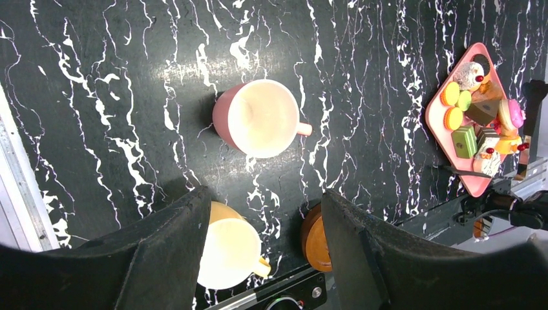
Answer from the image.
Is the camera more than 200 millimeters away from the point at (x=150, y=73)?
yes
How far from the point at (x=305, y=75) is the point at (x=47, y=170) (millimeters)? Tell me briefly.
About 349 millimeters apart.
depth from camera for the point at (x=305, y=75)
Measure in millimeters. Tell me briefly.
Close to 421 millimeters.
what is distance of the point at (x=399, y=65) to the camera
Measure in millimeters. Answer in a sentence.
I'd say 501 millimeters.
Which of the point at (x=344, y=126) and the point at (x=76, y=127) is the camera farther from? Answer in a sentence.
The point at (x=344, y=126) is deeper.
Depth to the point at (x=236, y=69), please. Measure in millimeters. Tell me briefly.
About 375 millimeters from the camera.
